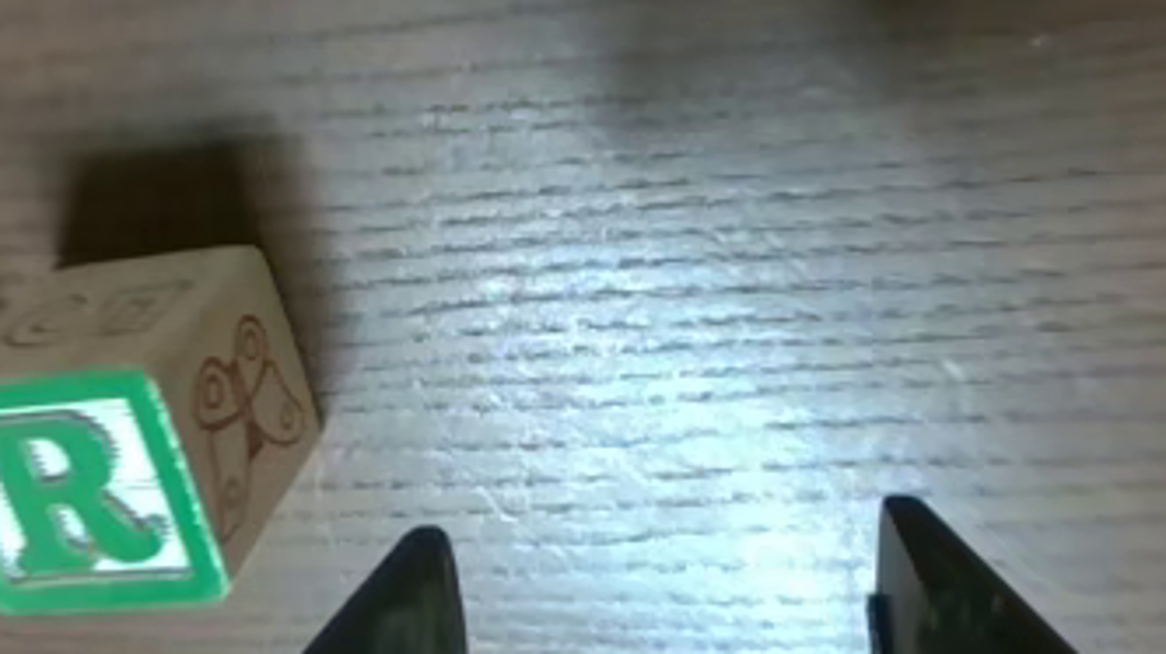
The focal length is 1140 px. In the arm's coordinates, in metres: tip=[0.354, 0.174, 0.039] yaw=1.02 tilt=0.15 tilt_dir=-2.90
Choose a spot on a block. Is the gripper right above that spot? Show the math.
Block: at (113, 424)
Where the gripper would land: (680, 355)
Gap right in the picture ≈ -0.056 m
Gap up in the picture ≈ 0.004 m
Picture right, in the arm's axes = (cos(yaw), sin(yaw)) = (cos(1.02), sin(1.02)) = (0.523, 0.852)
Picture up, in the arm's axes = (-sin(yaw), cos(yaw)) = (-0.852, 0.523)
Move = gap right · picture right + gap up · picture up = -0.056 · (0.523, 0.852) + 0.004 · (-0.852, 0.523) = (-0.033, -0.046) m
Target = tip + move = (0.354, 0.174) + (-0.033, -0.046) = (0.321, 0.128) m
Length of the move = √((-0.033)² + (-0.046)²) = 0.057 m
Lined up (within 0.02 m)? 0.057 ≥ 0.02, so no
